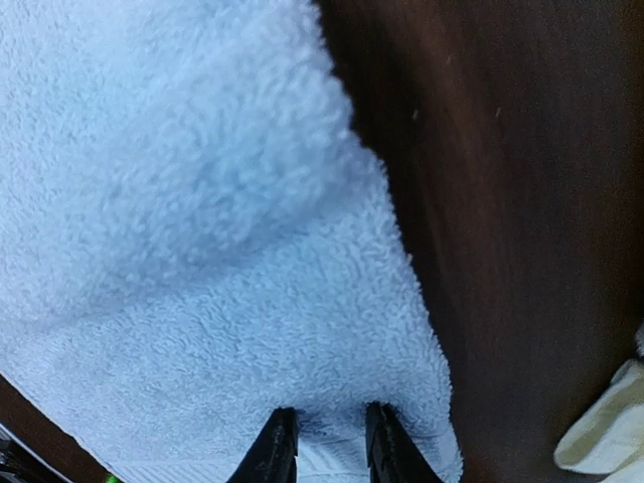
Does reaching the blue towel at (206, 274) mean moving the hand left or right? Reply in plain English. Answer: From the hand's current position, the blue towel is to the left.
The blue towel — depth? Use cm. Reply in plain English. Answer: The camera is separated from the blue towel by 7.0 cm.
What up/down adjustment of the end effector, in its own frame, centers it on the blue towel? Use cm. Reply in plain English. Answer: In the gripper frame, the vertical correction needed to align with the blue towel is 5.2 cm up.
